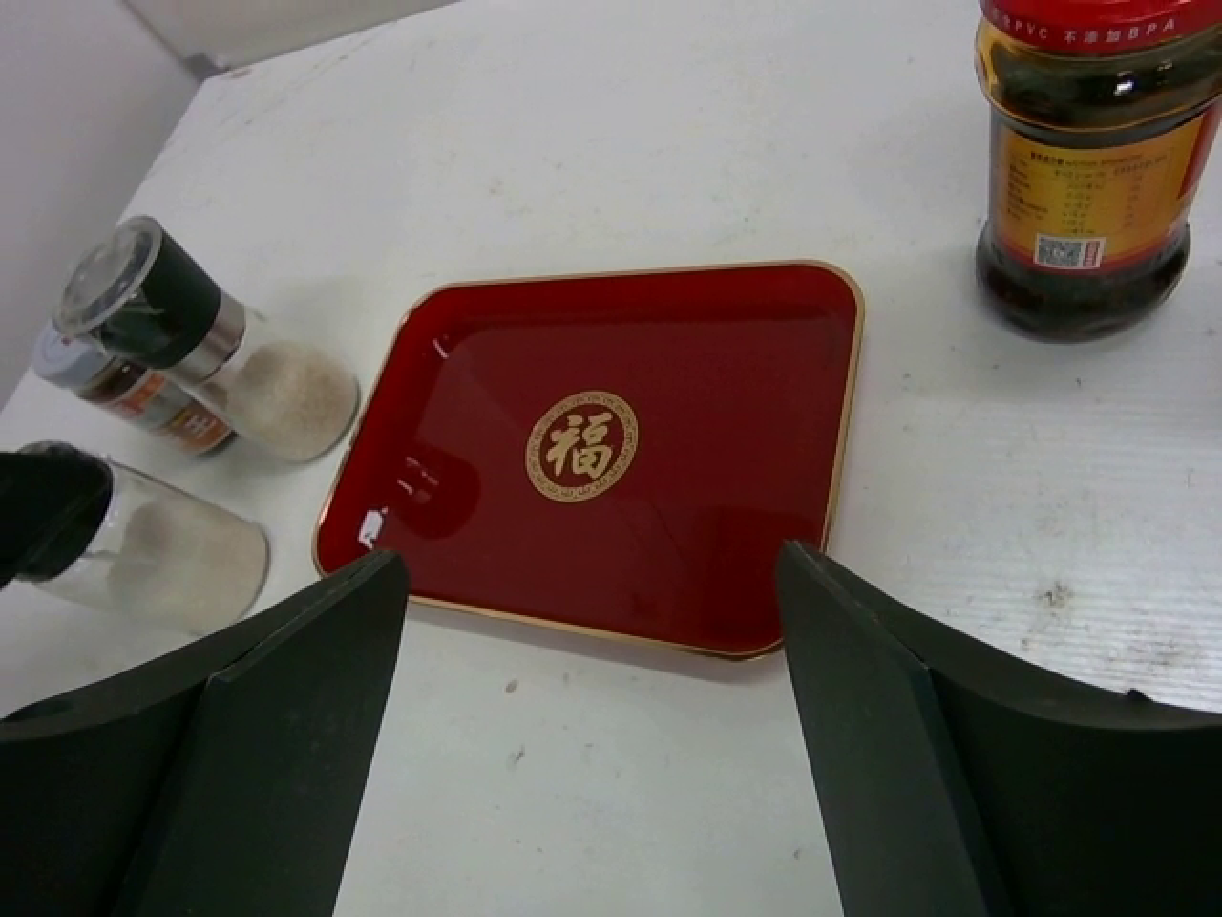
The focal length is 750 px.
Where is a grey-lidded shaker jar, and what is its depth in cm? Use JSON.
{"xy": [138, 295], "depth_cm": 30.6}
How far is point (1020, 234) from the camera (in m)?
0.240
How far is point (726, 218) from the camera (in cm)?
36.8
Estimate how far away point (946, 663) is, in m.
0.084
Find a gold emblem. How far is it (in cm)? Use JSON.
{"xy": [583, 444], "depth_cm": 33.8}
